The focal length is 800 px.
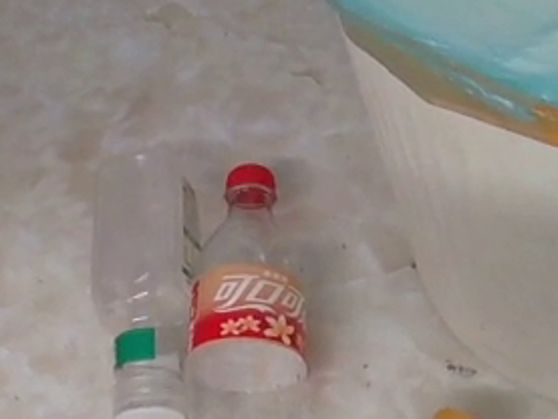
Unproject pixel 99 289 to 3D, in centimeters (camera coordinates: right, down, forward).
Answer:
(-10.3, 4.6, 44.8)

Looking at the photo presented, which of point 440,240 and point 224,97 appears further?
point 224,97

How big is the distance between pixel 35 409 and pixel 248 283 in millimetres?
163

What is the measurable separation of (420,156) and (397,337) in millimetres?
173

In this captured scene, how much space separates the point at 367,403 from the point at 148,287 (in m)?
0.133

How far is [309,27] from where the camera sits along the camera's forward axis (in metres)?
0.603

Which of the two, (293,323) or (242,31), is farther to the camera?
(242,31)

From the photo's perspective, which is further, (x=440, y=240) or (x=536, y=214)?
(x=440, y=240)

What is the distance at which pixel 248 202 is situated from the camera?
1.546ft

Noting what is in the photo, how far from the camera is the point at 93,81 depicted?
0.627m

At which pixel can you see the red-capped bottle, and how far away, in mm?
(246,323), 395 mm

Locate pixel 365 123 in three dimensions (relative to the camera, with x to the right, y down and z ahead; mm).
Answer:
(56, -57, 534)

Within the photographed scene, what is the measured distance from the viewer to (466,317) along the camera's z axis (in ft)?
1.274

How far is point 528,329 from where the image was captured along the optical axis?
0.347 metres

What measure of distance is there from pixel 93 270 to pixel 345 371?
15.4cm

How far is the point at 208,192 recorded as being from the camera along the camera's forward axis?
0.530m

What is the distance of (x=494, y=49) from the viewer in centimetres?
20.0

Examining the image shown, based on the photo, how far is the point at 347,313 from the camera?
0.454 meters
